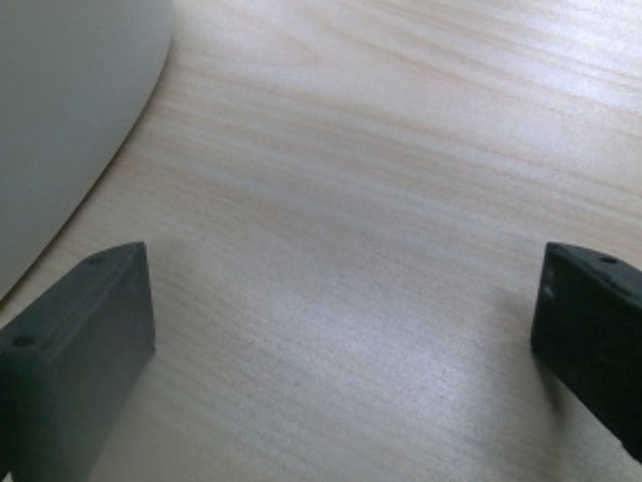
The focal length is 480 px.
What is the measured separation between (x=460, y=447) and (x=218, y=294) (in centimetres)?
6.7

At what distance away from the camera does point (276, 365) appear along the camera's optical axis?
0.12 metres

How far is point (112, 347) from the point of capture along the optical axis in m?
0.08

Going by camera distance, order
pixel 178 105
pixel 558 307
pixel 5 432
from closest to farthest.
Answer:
pixel 5 432
pixel 558 307
pixel 178 105

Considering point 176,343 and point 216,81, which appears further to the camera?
point 216,81

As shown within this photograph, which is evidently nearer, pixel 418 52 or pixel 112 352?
pixel 112 352

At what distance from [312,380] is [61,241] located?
0.257 ft

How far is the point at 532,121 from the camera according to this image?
14.9 cm

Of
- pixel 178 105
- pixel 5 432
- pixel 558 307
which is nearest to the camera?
pixel 5 432

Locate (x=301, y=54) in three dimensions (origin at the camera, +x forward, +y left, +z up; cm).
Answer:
(16.0, 0.7, 6.2)

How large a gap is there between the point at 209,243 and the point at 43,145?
0.157 ft

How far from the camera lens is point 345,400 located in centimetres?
11.2

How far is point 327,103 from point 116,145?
0.07 meters

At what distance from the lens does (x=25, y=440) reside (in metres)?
0.06

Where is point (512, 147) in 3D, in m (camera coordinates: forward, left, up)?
(0.145, -0.056, 0.028)

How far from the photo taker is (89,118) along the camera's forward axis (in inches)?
5.08

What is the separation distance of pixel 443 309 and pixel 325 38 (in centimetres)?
10.0

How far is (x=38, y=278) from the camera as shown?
0.11m

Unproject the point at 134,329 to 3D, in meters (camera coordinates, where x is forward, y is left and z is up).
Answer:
(0.089, 0.035, -0.017)

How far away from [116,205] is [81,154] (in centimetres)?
1.7

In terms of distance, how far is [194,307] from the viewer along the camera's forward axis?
0.12m

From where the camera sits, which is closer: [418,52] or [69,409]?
[69,409]

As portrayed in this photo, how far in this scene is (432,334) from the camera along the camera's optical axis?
0.12m
